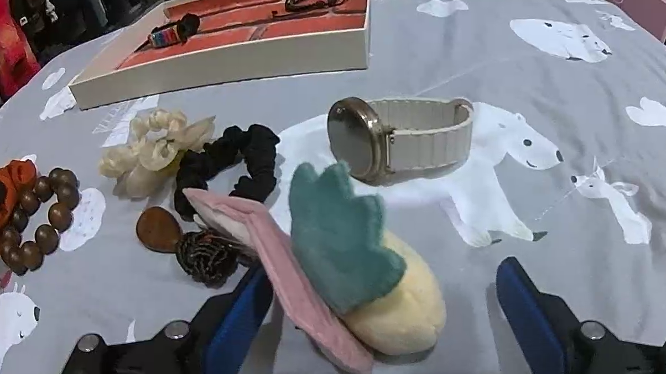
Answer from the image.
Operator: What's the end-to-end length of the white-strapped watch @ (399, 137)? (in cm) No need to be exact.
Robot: 8 cm
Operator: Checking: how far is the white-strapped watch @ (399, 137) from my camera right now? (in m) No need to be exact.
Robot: 0.16 m
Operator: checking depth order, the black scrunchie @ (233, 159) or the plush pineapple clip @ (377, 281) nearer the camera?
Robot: The plush pineapple clip
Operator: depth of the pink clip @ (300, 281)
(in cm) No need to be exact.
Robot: 9 cm
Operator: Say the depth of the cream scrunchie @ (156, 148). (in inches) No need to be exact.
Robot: 6 in
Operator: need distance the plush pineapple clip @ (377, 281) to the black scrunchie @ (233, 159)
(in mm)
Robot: 151 mm
